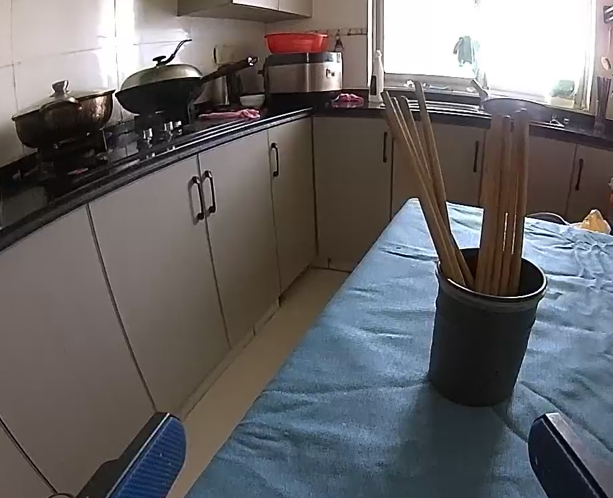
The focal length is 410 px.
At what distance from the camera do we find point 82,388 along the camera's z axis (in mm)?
798

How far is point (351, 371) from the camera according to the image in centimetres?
32.2

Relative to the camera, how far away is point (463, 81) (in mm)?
1913

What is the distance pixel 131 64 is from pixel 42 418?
1297 millimetres

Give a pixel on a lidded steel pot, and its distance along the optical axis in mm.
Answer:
[64,110], 830 mm

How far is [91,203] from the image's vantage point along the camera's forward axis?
30.89 inches

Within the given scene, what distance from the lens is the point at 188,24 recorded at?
1.611 m

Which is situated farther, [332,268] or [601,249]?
[332,268]

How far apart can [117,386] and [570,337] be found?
967 mm

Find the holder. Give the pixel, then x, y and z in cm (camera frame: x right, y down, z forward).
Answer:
(485, 329), at (11.8, 5.2, 24.7)

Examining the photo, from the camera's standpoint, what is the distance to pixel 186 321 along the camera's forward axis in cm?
114.7

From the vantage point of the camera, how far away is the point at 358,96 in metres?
1.957

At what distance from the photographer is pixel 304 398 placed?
29.6cm

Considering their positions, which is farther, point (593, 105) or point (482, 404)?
point (593, 105)

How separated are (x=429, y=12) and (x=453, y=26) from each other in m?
0.150

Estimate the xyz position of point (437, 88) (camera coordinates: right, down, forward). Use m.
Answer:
(0.662, -0.863, 1.958)

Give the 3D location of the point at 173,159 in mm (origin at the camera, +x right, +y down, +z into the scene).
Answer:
(-345, -235, 998)

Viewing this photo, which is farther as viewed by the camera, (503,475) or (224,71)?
(224,71)

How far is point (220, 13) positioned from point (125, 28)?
0.487 m

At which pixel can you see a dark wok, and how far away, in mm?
(163, 87), 1161 mm
